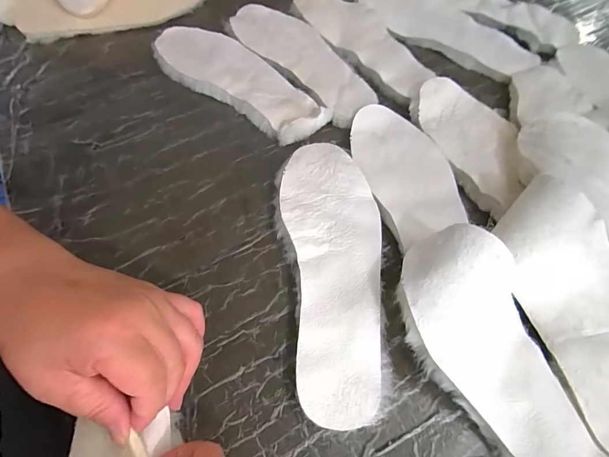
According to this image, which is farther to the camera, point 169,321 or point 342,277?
point 342,277

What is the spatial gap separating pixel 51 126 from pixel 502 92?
1.873ft

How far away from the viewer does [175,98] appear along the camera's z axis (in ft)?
1.547

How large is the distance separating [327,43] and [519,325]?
0.422 m

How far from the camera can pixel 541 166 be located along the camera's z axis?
340mm

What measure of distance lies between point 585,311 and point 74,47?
2.278ft

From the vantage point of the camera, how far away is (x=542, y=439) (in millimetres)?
248

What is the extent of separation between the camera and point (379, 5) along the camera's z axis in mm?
532

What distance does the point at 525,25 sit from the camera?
1.661ft

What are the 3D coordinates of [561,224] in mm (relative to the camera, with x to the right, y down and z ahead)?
(206, -3, 287)

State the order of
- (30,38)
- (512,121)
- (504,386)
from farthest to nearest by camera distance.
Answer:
1. (30,38)
2. (512,121)
3. (504,386)

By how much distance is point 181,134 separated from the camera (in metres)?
0.435

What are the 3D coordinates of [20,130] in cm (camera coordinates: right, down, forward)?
(-34.1, -11.8, 42.9)

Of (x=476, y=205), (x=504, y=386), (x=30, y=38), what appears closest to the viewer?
(x=504, y=386)

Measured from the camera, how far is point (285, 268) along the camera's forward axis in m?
0.339

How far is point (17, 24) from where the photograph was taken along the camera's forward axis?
51.0 cm

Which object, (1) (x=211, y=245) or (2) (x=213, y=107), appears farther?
(2) (x=213, y=107)

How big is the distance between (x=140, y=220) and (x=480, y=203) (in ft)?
1.146

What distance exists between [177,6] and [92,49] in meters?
0.149

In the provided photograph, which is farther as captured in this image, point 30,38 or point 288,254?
point 30,38

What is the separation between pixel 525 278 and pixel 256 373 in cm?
23.5

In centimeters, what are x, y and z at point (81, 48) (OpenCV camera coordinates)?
(-32.6, -26.3, 52.2)

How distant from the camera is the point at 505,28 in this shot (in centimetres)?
50.3
